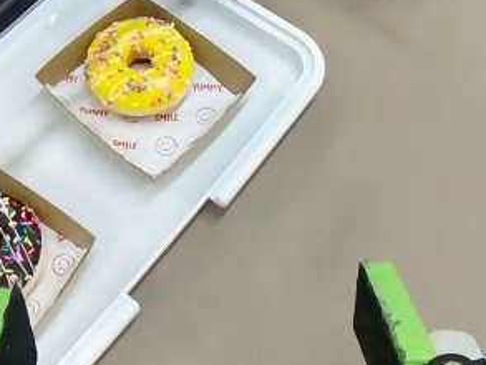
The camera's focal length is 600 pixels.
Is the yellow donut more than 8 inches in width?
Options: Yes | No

No

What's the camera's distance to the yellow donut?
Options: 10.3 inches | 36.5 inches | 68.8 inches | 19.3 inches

19.3 inches

